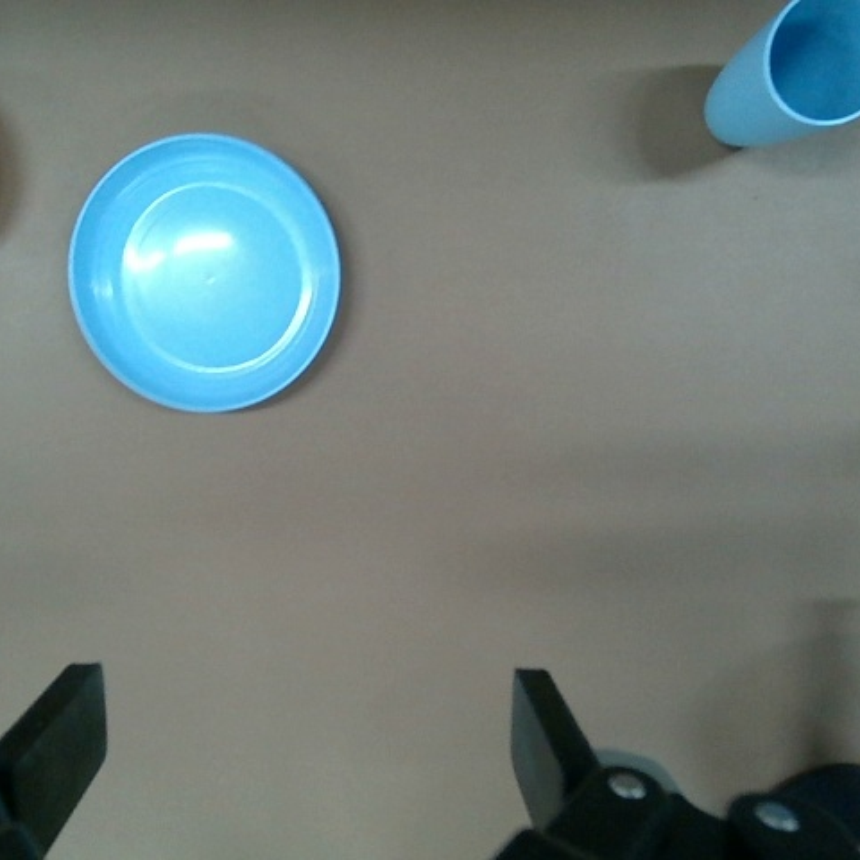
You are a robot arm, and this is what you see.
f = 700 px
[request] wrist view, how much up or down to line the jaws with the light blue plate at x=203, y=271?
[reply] up by 13.9 centimetres
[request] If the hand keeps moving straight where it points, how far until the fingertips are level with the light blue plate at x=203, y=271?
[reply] 37.6 centimetres
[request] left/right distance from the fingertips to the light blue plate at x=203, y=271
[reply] left by 10.4 centimetres
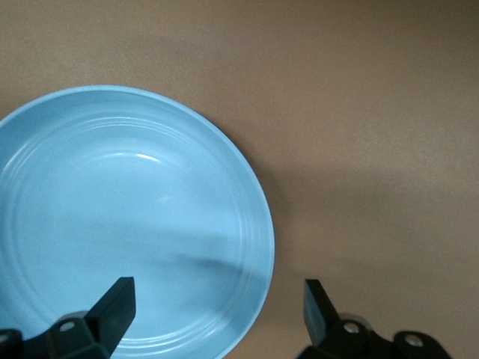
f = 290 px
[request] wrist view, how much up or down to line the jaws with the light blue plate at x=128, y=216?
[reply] up by 3.2 centimetres
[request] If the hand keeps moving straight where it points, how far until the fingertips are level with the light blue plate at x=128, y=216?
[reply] 3.3 centimetres
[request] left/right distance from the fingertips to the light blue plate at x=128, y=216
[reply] left by 6.4 centimetres
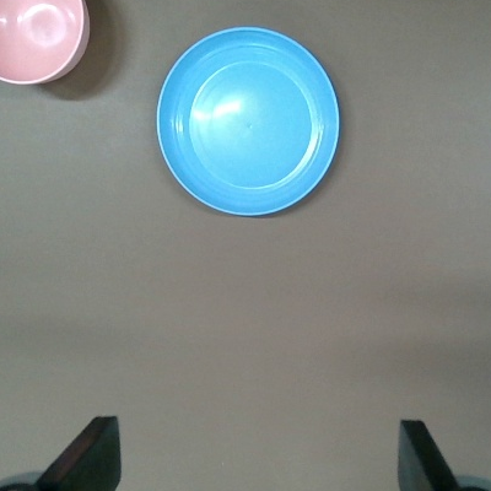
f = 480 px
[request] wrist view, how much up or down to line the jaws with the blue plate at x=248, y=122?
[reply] up by 16.8 centimetres
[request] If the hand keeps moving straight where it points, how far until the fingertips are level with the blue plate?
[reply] 38.9 centimetres
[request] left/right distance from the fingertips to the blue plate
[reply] left by 3.8 centimetres
